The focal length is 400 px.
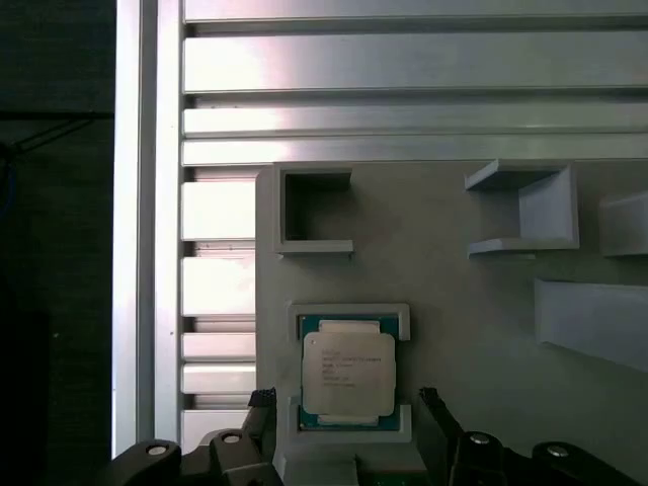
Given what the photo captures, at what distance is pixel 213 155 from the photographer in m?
0.216

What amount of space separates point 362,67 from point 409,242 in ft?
0.320

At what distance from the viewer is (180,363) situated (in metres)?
0.211

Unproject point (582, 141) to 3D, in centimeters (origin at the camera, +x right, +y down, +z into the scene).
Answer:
(13.9, -5.6, 21.2)

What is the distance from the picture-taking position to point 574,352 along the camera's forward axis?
201 mm

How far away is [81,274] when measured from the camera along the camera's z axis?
41.77 inches

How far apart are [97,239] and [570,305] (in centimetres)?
114.0

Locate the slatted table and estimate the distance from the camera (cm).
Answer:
(405, 82), 21.5 cm

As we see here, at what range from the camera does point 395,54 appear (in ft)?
0.707

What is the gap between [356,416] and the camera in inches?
7.35

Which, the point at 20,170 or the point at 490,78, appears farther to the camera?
the point at 20,170

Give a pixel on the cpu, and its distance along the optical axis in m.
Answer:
(348, 373), 0.186 m

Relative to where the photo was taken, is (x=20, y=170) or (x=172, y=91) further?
(x=20, y=170)

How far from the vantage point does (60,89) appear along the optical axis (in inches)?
43.20

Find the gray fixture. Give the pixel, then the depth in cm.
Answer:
(456, 304), 20.3 cm

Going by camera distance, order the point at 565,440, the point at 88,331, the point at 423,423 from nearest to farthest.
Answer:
1. the point at 423,423
2. the point at 565,440
3. the point at 88,331

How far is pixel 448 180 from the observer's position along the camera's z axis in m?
0.206

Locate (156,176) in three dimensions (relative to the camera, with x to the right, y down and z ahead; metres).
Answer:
(-0.089, -0.038, 0.216)

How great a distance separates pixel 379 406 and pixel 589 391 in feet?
0.359

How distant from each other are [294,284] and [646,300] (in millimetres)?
142
